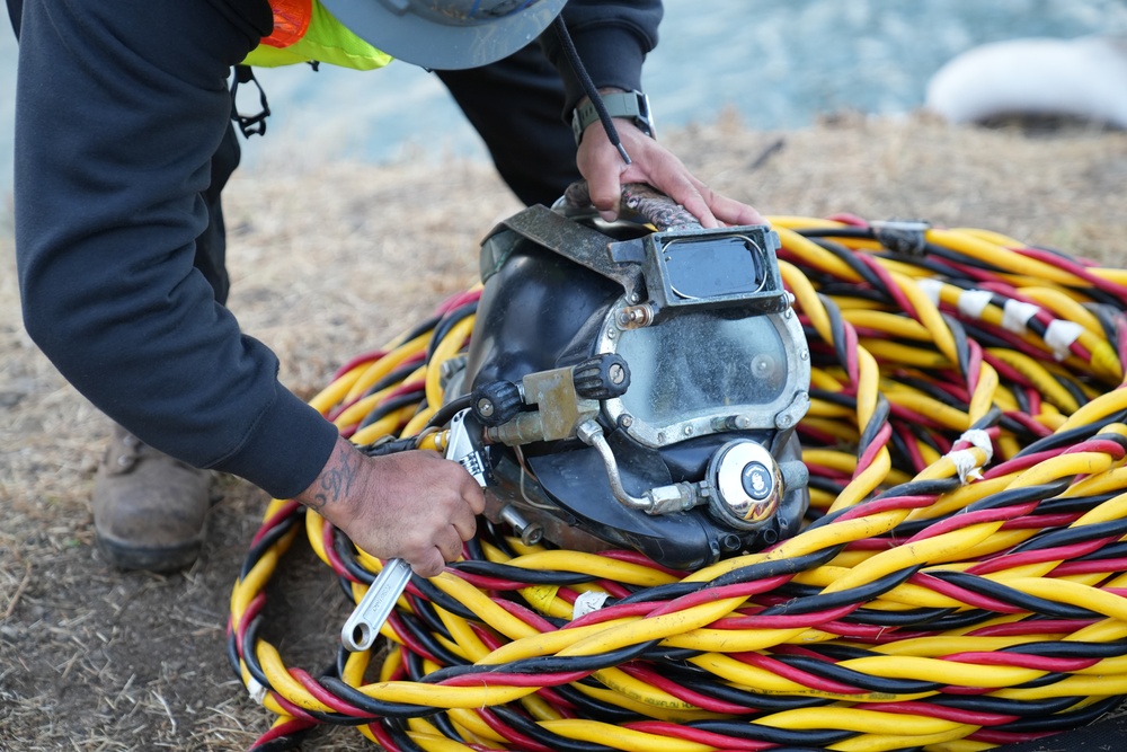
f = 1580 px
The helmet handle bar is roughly 0.04 m across.
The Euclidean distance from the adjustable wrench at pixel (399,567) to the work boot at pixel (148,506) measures 0.44 m.
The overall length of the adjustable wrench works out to 0.24 m.
